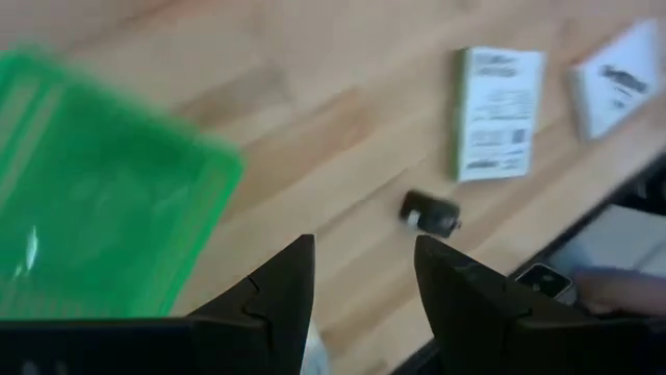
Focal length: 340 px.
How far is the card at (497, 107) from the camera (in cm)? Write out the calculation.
Real span ≈ 11.7 cm
Opposite edges: (490, 178), (503, 49)
Apparent span = √((503 - 490)² + (178 - 49)²) = 130 px
Depth = focal length · real span / apparent span = 340 · 11.7 / 130 = 30.6 cm
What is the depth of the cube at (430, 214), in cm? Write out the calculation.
Real span ≈ 5.2 cm
Opposite edges: (401, 205), (459, 224)
Apparent span = √((459 - 401)² + (224 - 205)²) = 61 px
Depth = focal length · real span / apparent span = 340 · 5.2 / 61 = 29.0 cm
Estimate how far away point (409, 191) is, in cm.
31.0
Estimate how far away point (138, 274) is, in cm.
23.5
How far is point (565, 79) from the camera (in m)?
0.361
